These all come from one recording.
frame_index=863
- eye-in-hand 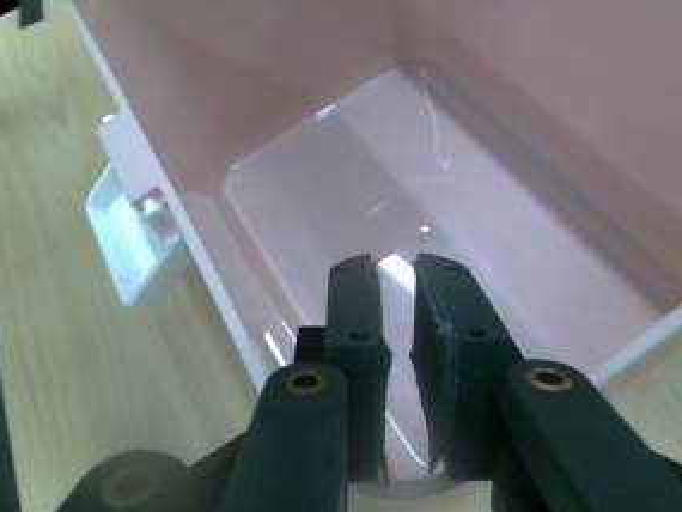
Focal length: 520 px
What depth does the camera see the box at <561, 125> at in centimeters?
26.2 centimetres
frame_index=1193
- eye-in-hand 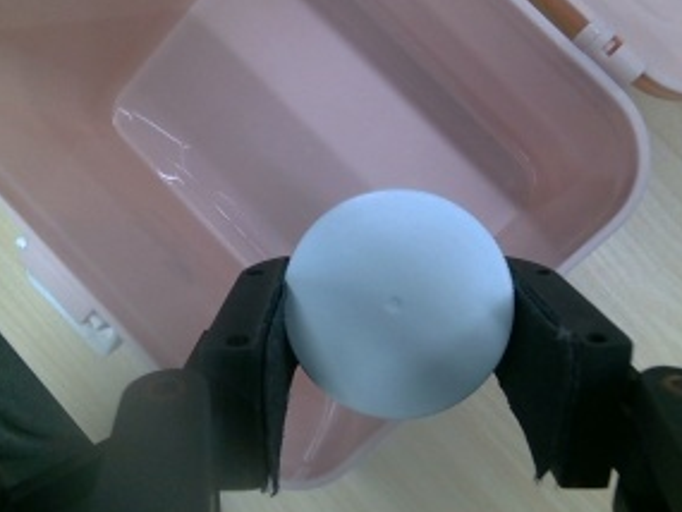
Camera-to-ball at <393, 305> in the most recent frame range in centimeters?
8.8 centimetres
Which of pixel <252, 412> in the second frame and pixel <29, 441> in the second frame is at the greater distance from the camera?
pixel <29, 441> in the second frame
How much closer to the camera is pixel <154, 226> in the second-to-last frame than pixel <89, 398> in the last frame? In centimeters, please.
18.2 centimetres
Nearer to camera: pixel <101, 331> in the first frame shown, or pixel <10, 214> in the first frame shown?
pixel <101, 331> in the first frame shown
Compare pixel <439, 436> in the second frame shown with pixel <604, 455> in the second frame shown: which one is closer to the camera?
pixel <604, 455> in the second frame shown
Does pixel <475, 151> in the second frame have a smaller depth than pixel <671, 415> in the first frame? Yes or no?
no
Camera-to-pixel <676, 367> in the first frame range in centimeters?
20.1 centimetres
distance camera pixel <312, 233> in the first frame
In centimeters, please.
26.4 centimetres
